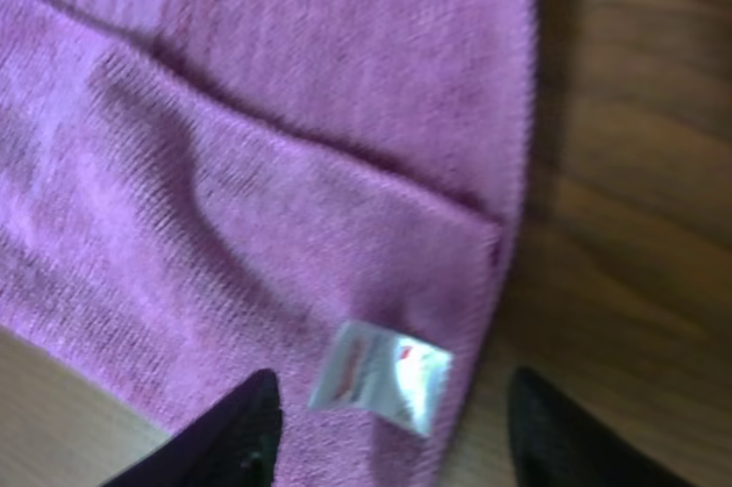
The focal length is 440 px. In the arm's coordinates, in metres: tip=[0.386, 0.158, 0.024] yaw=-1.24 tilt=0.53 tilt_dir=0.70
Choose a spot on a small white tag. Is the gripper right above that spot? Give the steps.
Small white tag: at (385, 369)
Spot straight below the gripper: (404, 379)
Error right in the picture: about -0.006 m
Error up in the picture: about 0.002 m
Picture right, in the arm's axes = (cos(yaw), sin(yaw)) = (cos(-1.24), sin(-1.24)) = (0.325, -0.946)
Picture up, in the arm's axes = (-sin(yaw), cos(yaw)) = (0.946, 0.325)
Move = error right * picture right + error up * picture up = -0.006 * (0.325, -0.946) + 0.002 * (0.946, 0.325) = (0.000, 0.006) m
Target = tip + move = (0.386, 0.158) + (0.000, 0.006) = (0.386, 0.164) m
Length of the move = sqrt(0.000^2 + 0.006^2) = 0.006 m
Lined up (within 0.02 m)? 0.006 < 0.02, so yes
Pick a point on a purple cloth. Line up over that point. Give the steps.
Purple cloth: at (240, 158)
Spot straight below the gripper: (404, 379)
Error right in the picture: about -0.051 m
Error up in the picture: about 0.060 m
Picture right, in the arm's axes = (cos(yaw), sin(yaw)) = (cos(-1.24), sin(-1.24)) = (0.325, -0.946)
Picture up, in the arm's axes = (-sin(yaw), cos(yaw)) = (0.946, 0.325)
Move = error right * picture right + error up * picture up = -0.051 * (0.325, -0.946) + 0.060 * (0.946, 0.325) = (0.040, 0.068) m
Target = tip + move = (0.386, 0.158) + (0.040, 0.068) = (0.426, 0.226) m
Length of the move = sqrt(0.040^2 + 0.068^2) = 0.079 m
Lined up already (within 0.02 m)? 0.079 >= 0.02, so no
